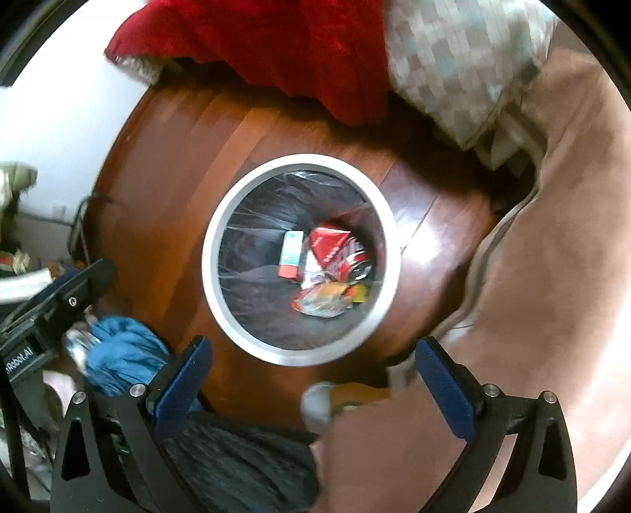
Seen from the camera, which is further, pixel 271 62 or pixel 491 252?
pixel 271 62

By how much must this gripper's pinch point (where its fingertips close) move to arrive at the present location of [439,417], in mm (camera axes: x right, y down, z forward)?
(95, 76, 12)

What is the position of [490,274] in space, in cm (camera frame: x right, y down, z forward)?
(19.4, 0.6, 21.6)

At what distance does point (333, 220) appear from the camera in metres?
0.401

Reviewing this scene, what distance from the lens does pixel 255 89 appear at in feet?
2.095

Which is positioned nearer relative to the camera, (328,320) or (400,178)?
(328,320)

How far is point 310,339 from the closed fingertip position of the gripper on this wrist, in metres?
0.183

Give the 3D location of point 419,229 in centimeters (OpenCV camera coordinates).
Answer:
(22.5, -8.4, 47.6)

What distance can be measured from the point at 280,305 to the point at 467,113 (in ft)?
1.375

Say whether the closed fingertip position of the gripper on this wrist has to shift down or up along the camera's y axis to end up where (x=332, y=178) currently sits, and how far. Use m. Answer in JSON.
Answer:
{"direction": "up", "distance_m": 0.142}

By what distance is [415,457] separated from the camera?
0.125 metres

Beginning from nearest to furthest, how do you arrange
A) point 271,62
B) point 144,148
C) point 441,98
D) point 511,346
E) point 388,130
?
point 511,346 < point 441,98 < point 271,62 < point 388,130 < point 144,148

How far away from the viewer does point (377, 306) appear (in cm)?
23.3

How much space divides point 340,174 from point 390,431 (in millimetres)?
268

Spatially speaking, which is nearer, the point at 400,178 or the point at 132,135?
the point at 400,178

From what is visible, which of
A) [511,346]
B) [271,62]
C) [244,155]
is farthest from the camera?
[244,155]

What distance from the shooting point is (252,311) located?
339mm

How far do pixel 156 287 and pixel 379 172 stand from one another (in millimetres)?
764

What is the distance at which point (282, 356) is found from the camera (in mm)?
264

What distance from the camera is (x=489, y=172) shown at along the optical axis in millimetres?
424

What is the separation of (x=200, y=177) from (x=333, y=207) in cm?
53.7

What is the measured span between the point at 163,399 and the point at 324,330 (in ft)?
0.921

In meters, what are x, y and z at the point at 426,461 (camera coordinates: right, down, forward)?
(0.076, 0.130, 0.111)

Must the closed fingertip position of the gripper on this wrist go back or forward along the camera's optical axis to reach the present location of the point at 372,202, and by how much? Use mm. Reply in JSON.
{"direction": "forward", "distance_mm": 108}

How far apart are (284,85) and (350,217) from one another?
39.9 centimetres

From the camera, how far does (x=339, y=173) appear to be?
0.253 m

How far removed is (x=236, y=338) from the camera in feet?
0.923
